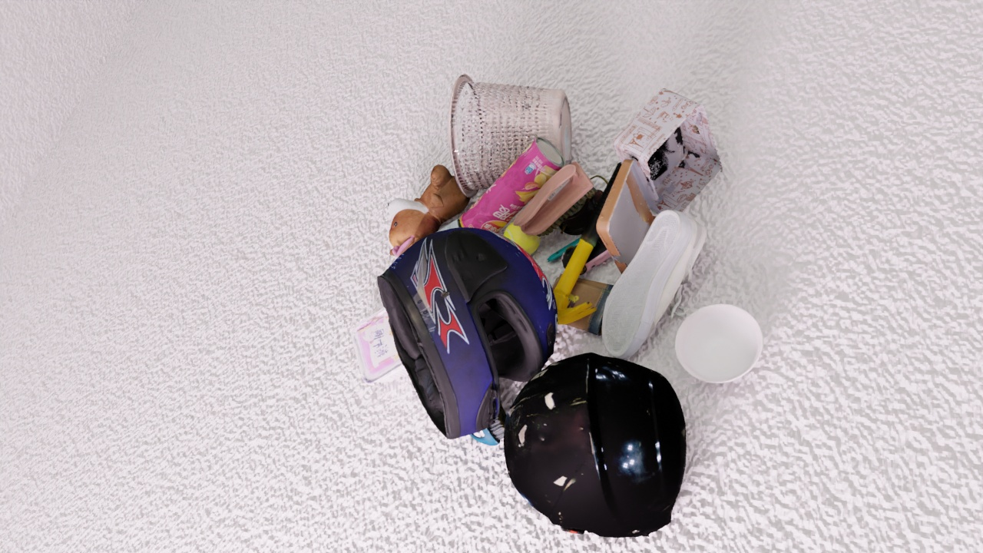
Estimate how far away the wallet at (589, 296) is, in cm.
115.9
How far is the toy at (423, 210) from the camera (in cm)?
135.8
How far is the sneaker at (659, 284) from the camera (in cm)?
107.9
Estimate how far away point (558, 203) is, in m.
1.151
